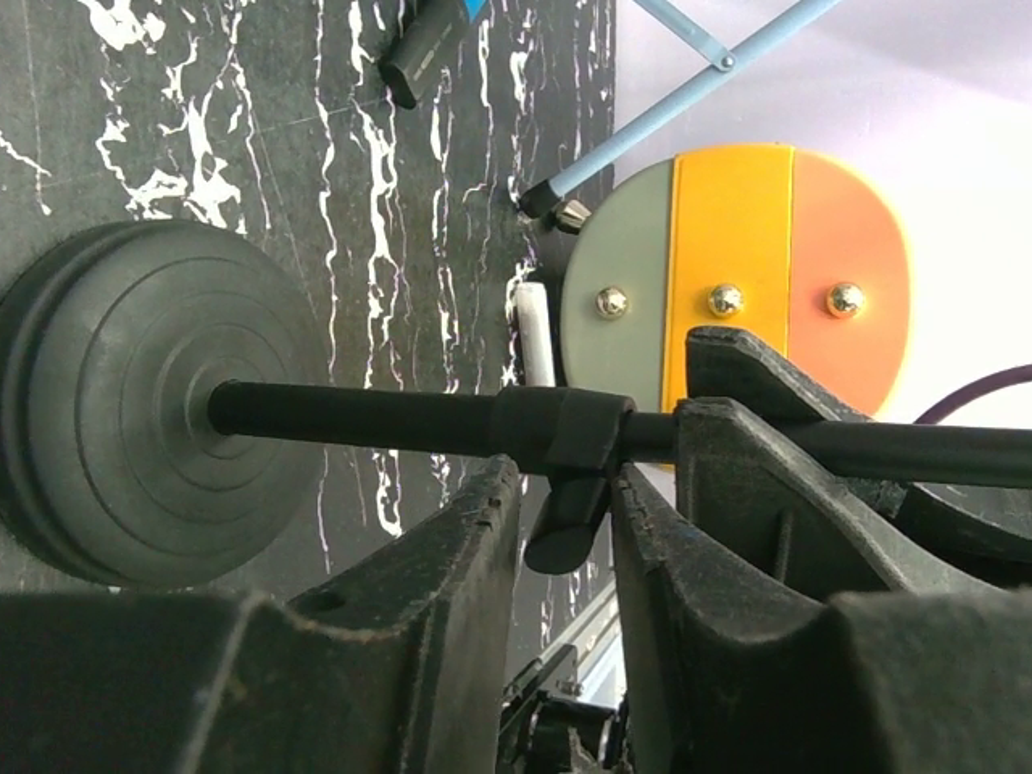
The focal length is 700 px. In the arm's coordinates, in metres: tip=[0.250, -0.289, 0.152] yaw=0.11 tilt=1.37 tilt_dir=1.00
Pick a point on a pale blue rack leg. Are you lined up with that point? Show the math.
Pale blue rack leg: at (729, 63)
Spot straight below the gripper: (561, 476)
Gap right in the picture ≈ 0.277 m
Gap up in the picture ≈ 0.208 m
Picture right, in the arm's axes = (cos(yaw), sin(yaw)) = (cos(0.11), sin(0.11)) = (0.994, 0.110)
Picture up, in the arm's axes = (-sin(yaw), cos(yaw)) = (-0.110, 0.994)
Move = gap right × picture right + gap up × picture up = 0.277 × (0.994, 0.110) + 0.208 × (-0.110, 0.994) = (0.252, 0.237) m
New position = tip + move = (0.250, -0.289) + (0.252, 0.237) = (0.502, -0.052) m
Length of the move = √(0.252² + 0.237²) = 0.346 m
Lined up (within 0.02 m)? 0.346 ≥ 0.02, so no
